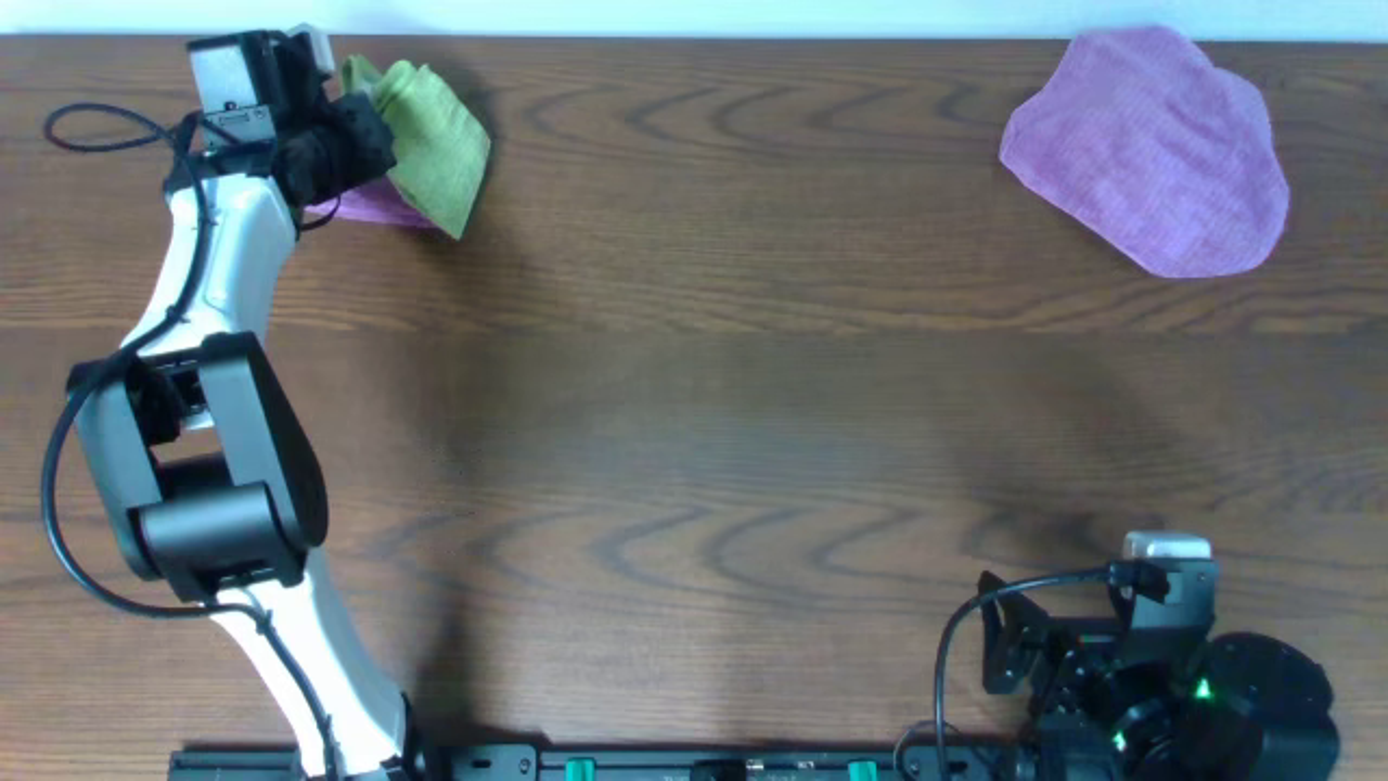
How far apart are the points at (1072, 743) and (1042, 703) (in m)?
0.128
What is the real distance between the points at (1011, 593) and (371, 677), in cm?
42.7
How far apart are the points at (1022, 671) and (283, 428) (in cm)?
45.4
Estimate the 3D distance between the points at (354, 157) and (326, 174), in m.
0.044
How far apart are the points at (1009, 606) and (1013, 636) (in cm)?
2.1
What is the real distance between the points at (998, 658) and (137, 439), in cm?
50.0
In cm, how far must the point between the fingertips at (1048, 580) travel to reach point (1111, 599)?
4.9
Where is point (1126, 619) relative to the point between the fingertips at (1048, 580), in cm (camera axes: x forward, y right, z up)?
-0.9, 5.0, -2.5
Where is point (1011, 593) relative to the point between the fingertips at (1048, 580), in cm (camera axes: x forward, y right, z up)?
-5.8, -4.4, 0.3
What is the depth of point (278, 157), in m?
0.667
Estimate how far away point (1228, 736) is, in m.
0.477
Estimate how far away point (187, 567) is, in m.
0.524
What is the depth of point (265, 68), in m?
0.710
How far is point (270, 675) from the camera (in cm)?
59.4
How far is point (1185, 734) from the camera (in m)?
0.502
